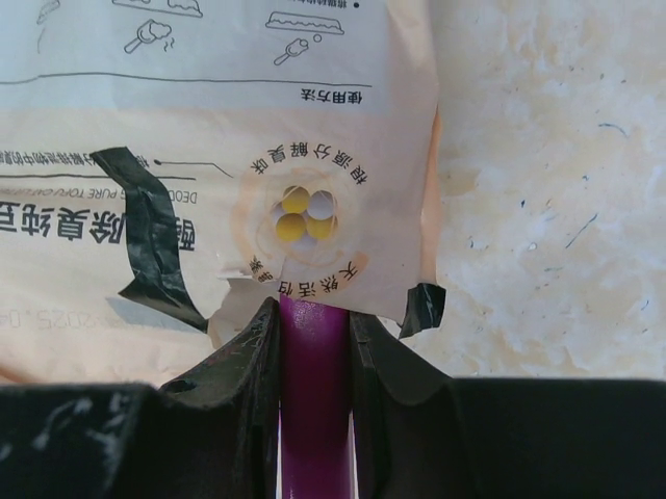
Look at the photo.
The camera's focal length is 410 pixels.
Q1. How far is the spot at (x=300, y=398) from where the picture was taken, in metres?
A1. 0.121m

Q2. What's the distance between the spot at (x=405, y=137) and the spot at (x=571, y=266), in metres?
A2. 0.157m

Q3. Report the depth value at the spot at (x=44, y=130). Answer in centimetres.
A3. 13.0cm

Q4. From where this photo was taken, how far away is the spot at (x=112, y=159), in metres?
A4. 0.129m

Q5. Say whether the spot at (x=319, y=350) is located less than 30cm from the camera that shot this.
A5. yes

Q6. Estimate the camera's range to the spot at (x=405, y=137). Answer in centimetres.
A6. 13.0cm

